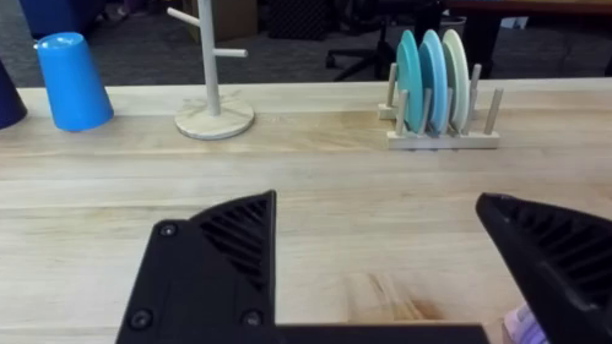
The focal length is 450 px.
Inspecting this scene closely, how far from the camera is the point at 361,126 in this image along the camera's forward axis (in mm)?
564

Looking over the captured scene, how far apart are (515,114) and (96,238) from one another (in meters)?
0.52

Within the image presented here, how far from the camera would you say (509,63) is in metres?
2.88

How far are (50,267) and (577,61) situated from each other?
128.08 inches

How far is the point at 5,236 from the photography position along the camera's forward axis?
1.300 feet

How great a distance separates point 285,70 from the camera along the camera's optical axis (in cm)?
274.8

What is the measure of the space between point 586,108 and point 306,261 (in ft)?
1.51

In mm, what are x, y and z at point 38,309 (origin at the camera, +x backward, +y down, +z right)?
(-337, 107, -208)

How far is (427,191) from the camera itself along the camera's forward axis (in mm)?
464

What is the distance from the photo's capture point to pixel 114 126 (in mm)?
554

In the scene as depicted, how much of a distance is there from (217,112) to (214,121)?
0.056 ft

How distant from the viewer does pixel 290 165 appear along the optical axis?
0.50 metres

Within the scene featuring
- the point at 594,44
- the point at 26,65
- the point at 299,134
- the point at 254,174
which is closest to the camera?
the point at 254,174

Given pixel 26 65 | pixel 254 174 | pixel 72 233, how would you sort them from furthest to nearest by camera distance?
pixel 26 65 > pixel 254 174 > pixel 72 233

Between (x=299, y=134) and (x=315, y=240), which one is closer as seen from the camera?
(x=315, y=240)

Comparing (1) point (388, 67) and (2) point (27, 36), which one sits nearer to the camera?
(1) point (388, 67)

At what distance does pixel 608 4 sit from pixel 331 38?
6.680 ft

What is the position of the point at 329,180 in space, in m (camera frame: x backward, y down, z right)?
(-0.475, 0.009, 0.024)

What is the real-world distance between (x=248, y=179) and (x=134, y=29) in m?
3.30

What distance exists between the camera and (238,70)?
2.75 m

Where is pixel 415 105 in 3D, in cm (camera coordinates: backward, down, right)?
(-48.5, -7.1, 11.6)

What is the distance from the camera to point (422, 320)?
343 millimetres

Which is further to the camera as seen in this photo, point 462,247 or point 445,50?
point 445,50
